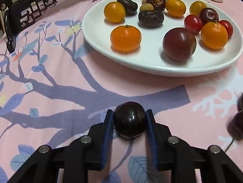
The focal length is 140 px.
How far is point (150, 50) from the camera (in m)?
0.179
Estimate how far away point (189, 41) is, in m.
0.138
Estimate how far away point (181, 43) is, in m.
0.137
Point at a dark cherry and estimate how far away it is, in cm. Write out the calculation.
Location: (130, 120)
Opposite edges: (114, 123), (145, 117)
Apparent span = sqrt((145 - 114)^2 + (123 - 117)^2) = 32 px
Physical span ≈ 2.6 cm
Depth = focal length * physical span / apparent span = 140 * 2.6 / 32 = 11.4 cm
